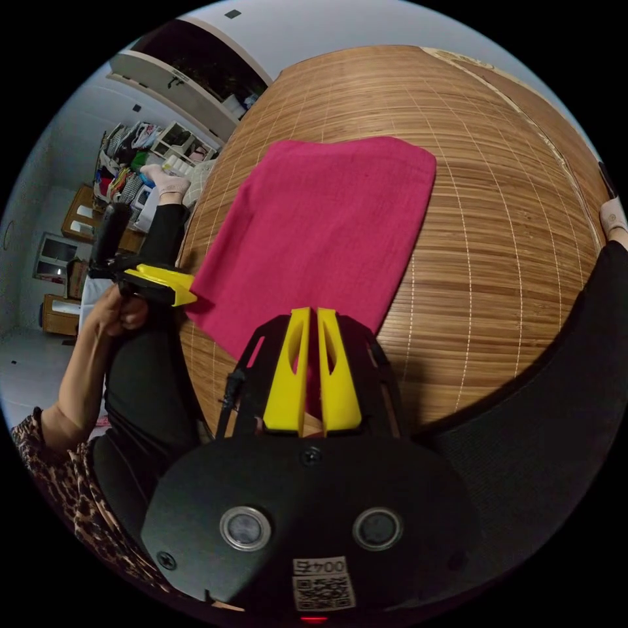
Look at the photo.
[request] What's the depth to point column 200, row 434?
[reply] 0.309 m
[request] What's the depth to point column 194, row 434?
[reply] 0.299 m
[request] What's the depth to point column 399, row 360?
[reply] 0.184 m
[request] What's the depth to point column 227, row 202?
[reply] 0.334 m
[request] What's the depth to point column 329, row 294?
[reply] 0.205 m
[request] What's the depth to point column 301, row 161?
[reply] 0.213 m
